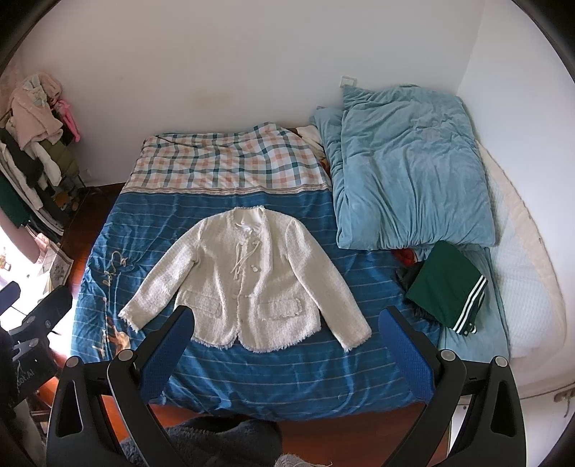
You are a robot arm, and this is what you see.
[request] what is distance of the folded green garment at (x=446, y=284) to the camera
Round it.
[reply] It's 70 centimetres away.
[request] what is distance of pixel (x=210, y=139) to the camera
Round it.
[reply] It's 122 centimetres away.
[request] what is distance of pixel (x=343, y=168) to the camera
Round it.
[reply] It's 99 centimetres away.
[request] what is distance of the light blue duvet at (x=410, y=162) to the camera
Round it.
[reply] It's 85 centimetres away.
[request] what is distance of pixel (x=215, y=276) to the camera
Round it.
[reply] It's 78 centimetres away.
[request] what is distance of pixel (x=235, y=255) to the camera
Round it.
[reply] It's 84 centimetres away.
